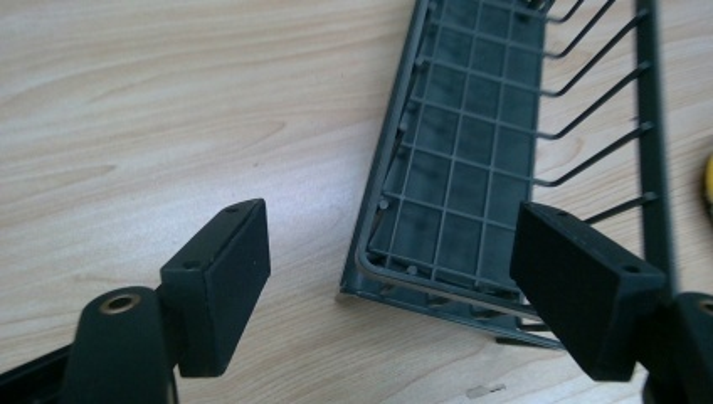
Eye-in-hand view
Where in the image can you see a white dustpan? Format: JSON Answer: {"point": null}
